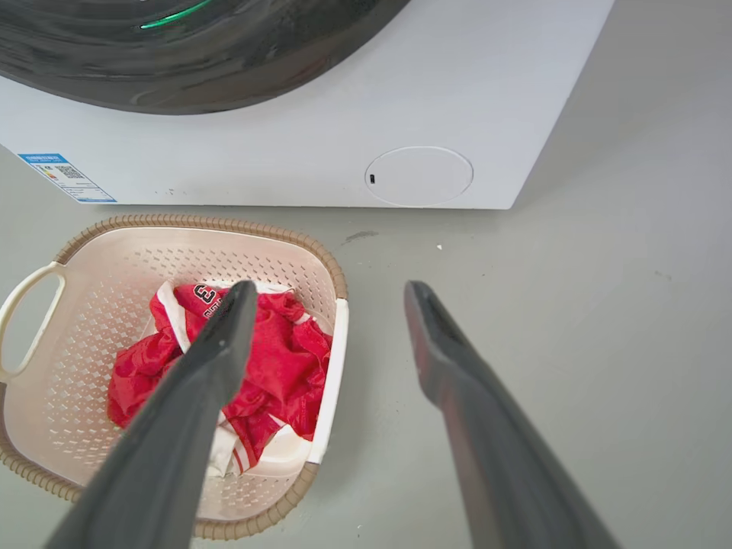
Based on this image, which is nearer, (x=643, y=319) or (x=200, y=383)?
(x=200, y=383)

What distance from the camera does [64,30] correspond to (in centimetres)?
24.8

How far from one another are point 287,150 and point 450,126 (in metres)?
0.16

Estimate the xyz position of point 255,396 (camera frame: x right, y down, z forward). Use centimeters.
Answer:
(-11.4, 12.5, 37.6)

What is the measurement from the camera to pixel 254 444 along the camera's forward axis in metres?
0.38

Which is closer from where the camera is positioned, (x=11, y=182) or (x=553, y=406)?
(x=553, y=406)

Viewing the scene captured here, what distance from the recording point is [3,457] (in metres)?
0.26

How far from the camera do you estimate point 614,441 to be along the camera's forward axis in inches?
15.25

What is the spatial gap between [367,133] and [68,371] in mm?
393

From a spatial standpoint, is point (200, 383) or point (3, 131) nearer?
point (200, 383)

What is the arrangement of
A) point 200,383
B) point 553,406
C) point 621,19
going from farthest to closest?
point 621,19 → point 553,406 → point 200,383

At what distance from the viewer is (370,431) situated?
40.4cm

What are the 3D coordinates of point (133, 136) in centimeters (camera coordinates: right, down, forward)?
(-25.3, -15.2, 38.1)

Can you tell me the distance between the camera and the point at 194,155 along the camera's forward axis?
408 millimetres

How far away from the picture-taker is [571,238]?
1.551 ft

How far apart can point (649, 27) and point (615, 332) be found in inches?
19.75

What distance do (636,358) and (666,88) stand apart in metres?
0.39

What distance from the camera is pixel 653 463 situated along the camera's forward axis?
37.8 centimetres

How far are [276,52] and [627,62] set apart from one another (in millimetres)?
571

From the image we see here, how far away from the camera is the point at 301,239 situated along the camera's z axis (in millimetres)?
330

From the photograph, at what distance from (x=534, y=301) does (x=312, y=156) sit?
0.969ft

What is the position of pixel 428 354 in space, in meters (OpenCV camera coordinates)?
(0.015, 0.019, 0.092)

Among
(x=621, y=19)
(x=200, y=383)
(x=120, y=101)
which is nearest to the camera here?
(x=200, y=383)
